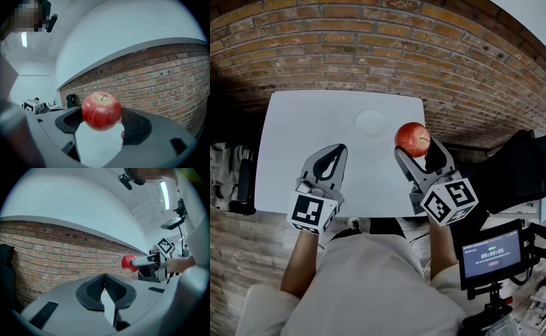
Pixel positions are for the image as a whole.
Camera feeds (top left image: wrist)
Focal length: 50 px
> Is the point at 141,91 less than 19 cm out from the lens? (yes/no)
No.
> Depth-wise, the point at 138,63 or the apple at 101,111: which comes first?
The apple at 101,111.
> Between the point at 81,82 and the point at 132,85, which is nearer the lens?
The point at 132,85.
